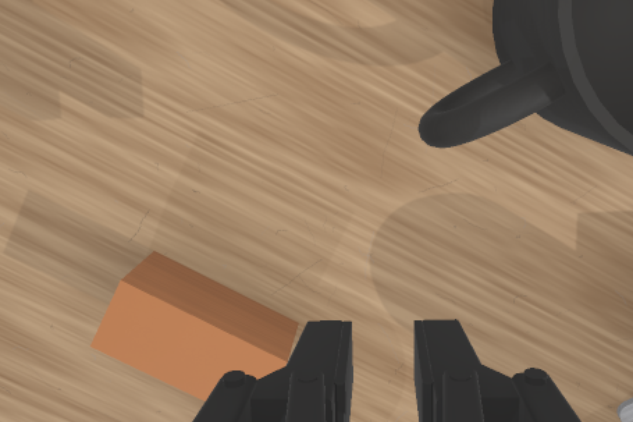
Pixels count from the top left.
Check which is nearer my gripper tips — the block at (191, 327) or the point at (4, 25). The block at (191, 327)
